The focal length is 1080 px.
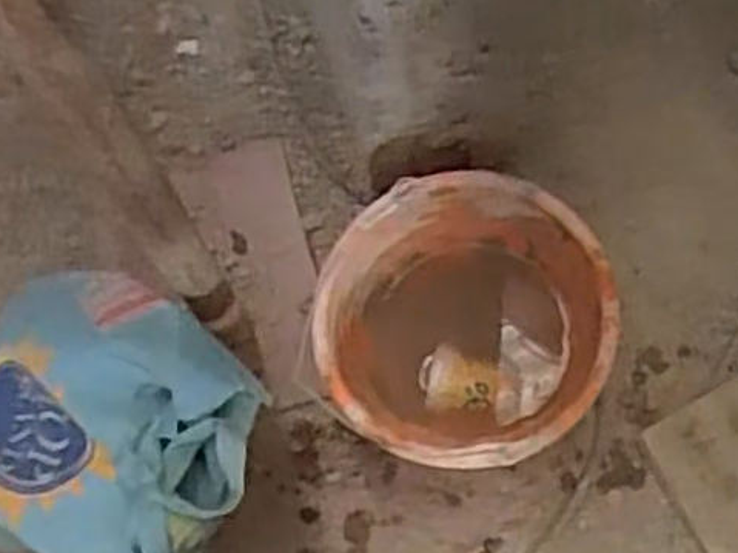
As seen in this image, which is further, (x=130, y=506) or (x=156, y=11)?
(x=156, y=11)

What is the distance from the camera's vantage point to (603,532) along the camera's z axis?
978mm

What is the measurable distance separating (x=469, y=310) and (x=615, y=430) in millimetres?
188

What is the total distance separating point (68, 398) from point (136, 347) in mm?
87

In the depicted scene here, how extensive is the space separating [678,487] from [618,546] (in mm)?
77

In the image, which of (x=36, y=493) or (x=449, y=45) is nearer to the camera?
(x=449, y=45)

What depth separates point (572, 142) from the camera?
3.797 feet

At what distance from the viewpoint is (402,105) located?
90.8 centimetres

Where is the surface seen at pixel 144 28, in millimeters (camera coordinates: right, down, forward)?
(-238, -266, 1205)

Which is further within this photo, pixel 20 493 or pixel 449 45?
pixel 20 493

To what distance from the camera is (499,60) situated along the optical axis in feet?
2.980

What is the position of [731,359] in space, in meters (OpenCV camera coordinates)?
(0.359, 0.083, 1.041)

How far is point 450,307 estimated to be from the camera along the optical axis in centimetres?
107.7

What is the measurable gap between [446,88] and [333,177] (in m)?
0.247

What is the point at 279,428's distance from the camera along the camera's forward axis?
3.384ft

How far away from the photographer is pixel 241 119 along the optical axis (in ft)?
3.782

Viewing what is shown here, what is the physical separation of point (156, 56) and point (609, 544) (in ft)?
2.291

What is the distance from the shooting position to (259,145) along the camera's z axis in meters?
1.142

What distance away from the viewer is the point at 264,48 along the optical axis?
45.45 inches

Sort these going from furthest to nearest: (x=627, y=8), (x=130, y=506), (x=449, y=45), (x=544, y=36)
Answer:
(x=627, y=8) → (x=544, y=36) → (x=130, y=506) → (x=449, y=45)

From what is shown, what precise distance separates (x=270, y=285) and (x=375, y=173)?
0.519 ft

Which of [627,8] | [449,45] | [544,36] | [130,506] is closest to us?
[449,45]

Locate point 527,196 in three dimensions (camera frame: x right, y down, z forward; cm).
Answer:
(13.7, -6.9, 92.5)
